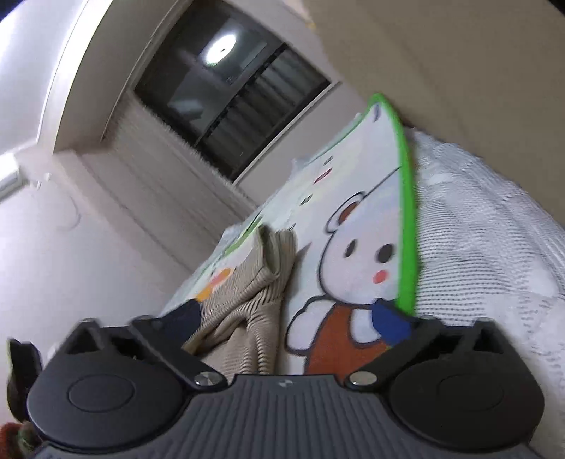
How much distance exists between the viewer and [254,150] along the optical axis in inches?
88.00

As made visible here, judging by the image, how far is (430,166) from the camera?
0.228m

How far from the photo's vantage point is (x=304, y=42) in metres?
1.601

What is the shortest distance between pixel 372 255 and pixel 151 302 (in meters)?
2.045

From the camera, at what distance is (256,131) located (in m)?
2.184

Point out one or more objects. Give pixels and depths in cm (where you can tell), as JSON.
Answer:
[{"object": "mat", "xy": [357, 254], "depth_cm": 21.3}, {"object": "white quilted cover", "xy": [477, 230], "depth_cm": 12.7}, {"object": "dark window", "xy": [230, 88]}]

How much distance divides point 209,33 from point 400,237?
257.6cm

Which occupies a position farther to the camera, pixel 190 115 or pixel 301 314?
pixel 190 115

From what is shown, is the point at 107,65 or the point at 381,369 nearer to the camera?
the point at 381,369

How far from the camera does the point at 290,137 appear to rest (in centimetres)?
203.5

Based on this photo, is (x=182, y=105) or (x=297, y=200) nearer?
(x=297, y=200)

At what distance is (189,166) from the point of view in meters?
2.234

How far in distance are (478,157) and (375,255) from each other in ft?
0.399

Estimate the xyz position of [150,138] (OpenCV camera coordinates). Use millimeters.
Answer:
(-1292, -974, 2168)

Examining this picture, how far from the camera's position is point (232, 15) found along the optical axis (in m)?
1.649

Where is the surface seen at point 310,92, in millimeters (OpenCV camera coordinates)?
(208, -1200, 1902)

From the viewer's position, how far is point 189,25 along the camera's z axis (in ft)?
5.713

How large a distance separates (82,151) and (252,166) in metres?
1.833
